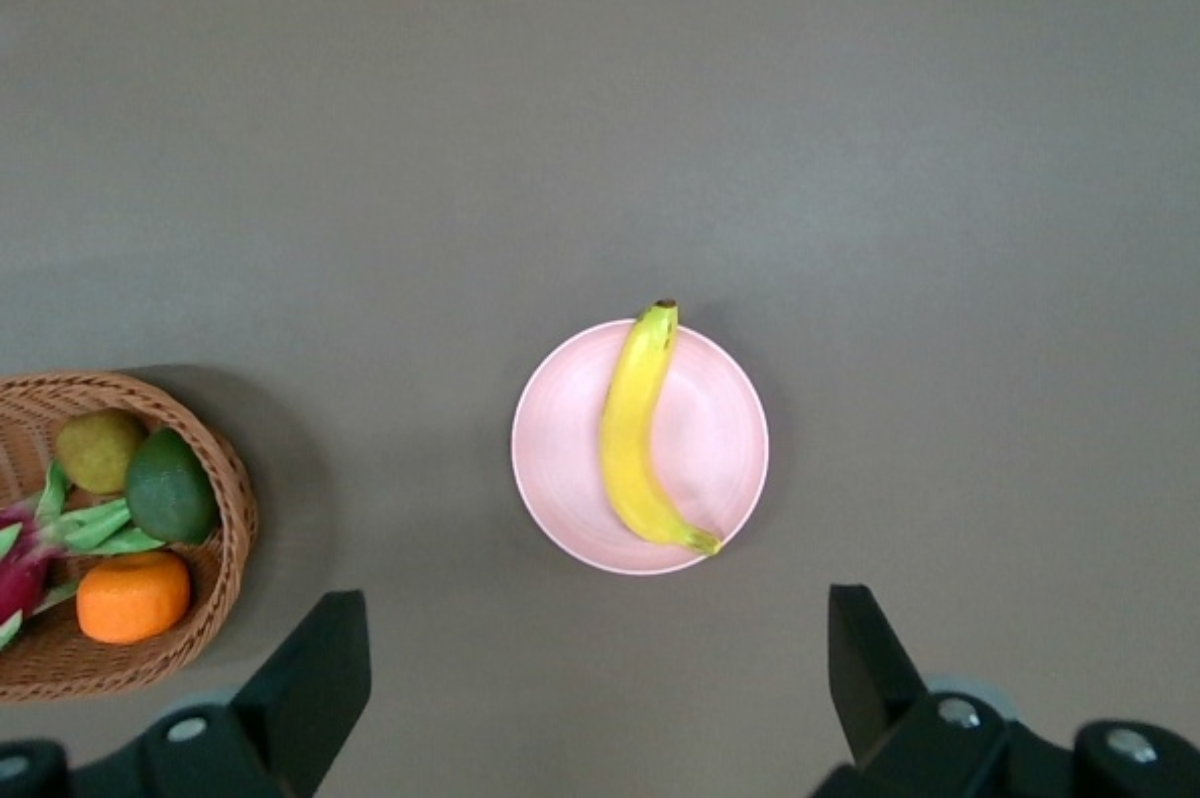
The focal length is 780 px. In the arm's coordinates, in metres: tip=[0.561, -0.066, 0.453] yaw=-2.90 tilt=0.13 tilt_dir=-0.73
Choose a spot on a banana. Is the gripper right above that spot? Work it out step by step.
Banana: at (640, 436)
Spot straight below the gripper: (674, 388)
Error right in the picture ≈ -0.024 m
Error up in the picture ≈ -0.033 m
Picture right, in the arm's axes = (cos(yaw), sin(yaw)) = (cos(-2.90), sin(-2.90)) = (-0.971, -0.239)
Picture up, in the arm's axes = (-sin(yaw), cos(yaw)) = (0.239, -0.971)
Move = error right · picture right + error up · picture up = -0.024 · (-0.971, -0.239) + (-0.033) · (0.239, -0.971) = (0.015, 0.038) m
Target = tip + move = (0.561, -0.066) + (0.015, 0.038) = (0.576, -0.028) m
Length of the move = √(0.015² + 0.038²) = 0.041 m
Lined up (within 0.02 m)? 0.041 ≥ 0.02, so no
